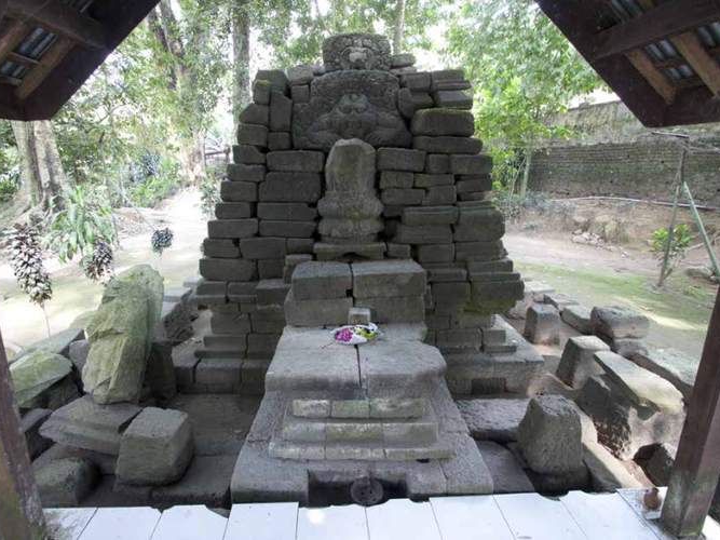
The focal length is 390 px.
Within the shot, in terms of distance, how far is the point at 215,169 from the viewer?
12.3 metres

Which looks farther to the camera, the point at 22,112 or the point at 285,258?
the point at 285,258

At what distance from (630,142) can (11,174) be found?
20.0m

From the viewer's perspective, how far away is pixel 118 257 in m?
9.55

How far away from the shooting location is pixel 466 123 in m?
3.82

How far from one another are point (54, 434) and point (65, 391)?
37.2 inches

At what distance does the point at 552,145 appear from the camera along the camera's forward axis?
1668cm

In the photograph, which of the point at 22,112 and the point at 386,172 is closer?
the point at 22,112

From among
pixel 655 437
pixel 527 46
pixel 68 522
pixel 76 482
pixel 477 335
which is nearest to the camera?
pixel 68 522

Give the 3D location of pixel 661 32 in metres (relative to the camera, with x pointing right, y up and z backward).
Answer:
(1.56, 1.23, -2.08)

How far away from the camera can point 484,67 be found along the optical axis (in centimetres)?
987

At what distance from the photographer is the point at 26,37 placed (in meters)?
2.10

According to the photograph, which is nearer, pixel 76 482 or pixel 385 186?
pixel 76 482

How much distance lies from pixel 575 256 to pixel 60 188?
1350 cm

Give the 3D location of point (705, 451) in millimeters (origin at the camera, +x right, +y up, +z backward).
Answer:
(1529, -807, -1789)

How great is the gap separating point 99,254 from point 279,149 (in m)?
2.81

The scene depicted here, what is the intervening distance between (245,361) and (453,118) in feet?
10.7

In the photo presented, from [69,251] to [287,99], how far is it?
226 inches

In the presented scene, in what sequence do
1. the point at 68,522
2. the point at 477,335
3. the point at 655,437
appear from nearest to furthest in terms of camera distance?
the point at 68,522 → the point at 655,437 → the point at 477,335

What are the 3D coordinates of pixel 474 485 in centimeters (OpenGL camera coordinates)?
(64, -122, -221)

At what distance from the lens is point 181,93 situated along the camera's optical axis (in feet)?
31.6

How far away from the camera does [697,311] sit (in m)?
6.96

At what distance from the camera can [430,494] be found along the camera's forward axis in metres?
2.18
